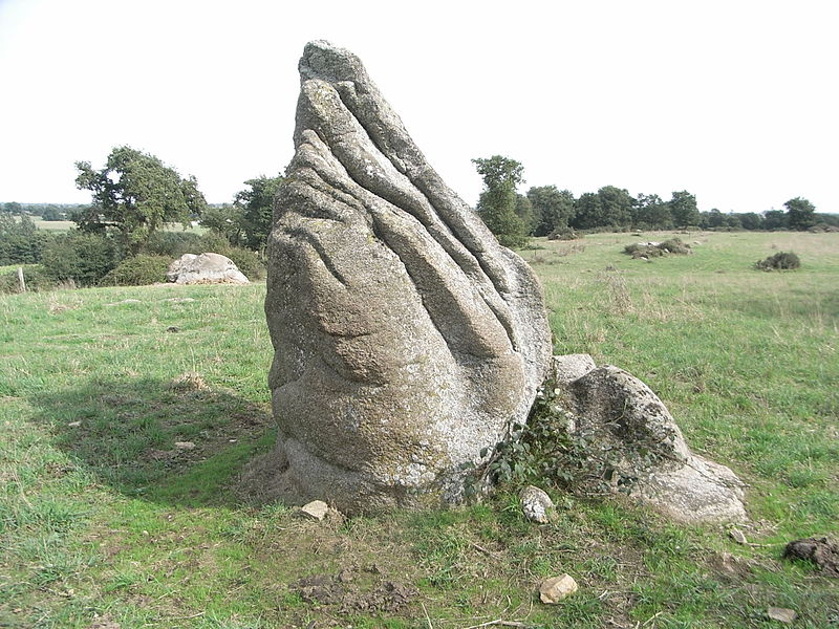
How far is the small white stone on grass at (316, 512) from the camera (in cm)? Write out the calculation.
Edges: (299, 510), (330, 510)
Actual span ≈ 25.2 cm
Span in pixels = 330 - 299 = 31 px
Focal length ≈ 580 px
Distance from the camera = focal length × actual span / span in pixels = 580 × 25.2 / 31 = 471.5 cm
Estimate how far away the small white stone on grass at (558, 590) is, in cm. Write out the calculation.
Edges: (539, 598), (573, 578)
Actual span ≈ 26.5 cm
Span in pixels = √((573 - 539)² + (598 - 578)²) = 39 px
Distance from the camera = focal length × actual span / span in pixels = 580 × 26.5 / 39 = 394.1 cm
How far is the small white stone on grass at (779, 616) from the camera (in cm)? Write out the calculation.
Edges: (766, 611), (796, 618)
Actual span ≈ 19.4 cm
Span in pixels = √((796 - 766)² + (618 - 611)²) = 31 px
Distance from the camera = focal length × actual span / span in pixels = 580 × 19.4 / 31 = 363.0 cm
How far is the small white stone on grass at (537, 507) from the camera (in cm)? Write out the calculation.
Edges: (536, 487), (536, 522)
Actual span ≈ 28.7 cm
Span in pixels = 522 - 487 = 35 px
Distance from the camera = focal length × actual span / span in pixels = 580 × 28.7 / 35 = 475.6 cm
